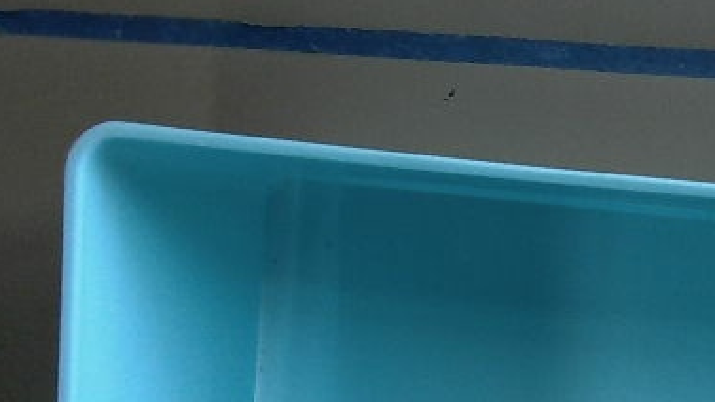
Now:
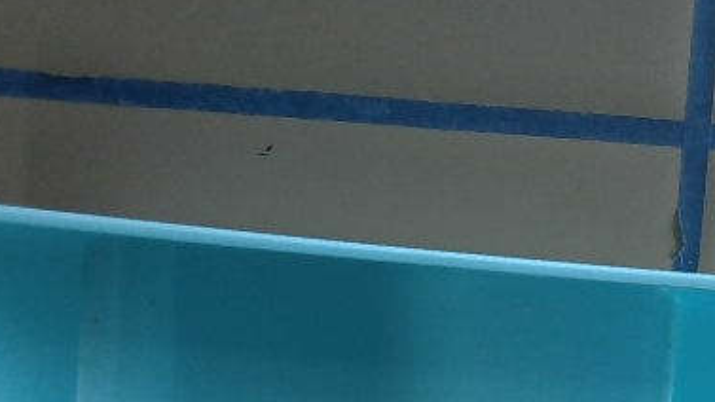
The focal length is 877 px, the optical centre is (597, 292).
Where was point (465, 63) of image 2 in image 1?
[646, 4]
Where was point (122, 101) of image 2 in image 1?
[315, 48]
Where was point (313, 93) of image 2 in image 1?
[496, 38]
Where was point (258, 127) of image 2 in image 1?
[443, 72]
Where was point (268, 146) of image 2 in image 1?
[451, 91]
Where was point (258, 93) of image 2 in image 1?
[443, 39]
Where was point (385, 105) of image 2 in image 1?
[566, 48]
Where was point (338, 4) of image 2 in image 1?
out of view
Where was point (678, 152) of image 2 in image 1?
out of view
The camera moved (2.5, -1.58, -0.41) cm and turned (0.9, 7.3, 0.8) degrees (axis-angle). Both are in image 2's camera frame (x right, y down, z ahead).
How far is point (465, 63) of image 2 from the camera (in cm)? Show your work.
In image 1: (646, 4)
Lens distortion: small
Without the rotation = (646, 4) rotated by (-0.9, -7.3, -0.8) degrees = (530, 19)
Parallax in x = 530 - 465 = 65 px
Pixels from centre = 530 - 597 = -67 px
Depth = (focal length × move right - pixels from centre × move ahead) / parallax = (877 × 2.5 - (-67) × (-0.41)) / 65 = (2192.5 - 27.47) / 65 = 2165.03 / 65 = 33.3 cm
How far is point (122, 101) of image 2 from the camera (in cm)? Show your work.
In image 1: (315, 48)
Lens distortion: small
Without the rotation = (315, 48) rotated by (-0.9, -7.3, -0.8) degrees = (184, 56)
Parallax in x = 184 - 122 = 62 px
Pixels from centre = 184 - 597 = -413 px
Depth = (focal length × move right - pixels from centre × move ahead) / parallax = (877 × 2.5 - (-413) × (-0.41)) / 62 = (2192.5 - 169.33) / 62 = 2023.17 / 62 = 32.6 cm
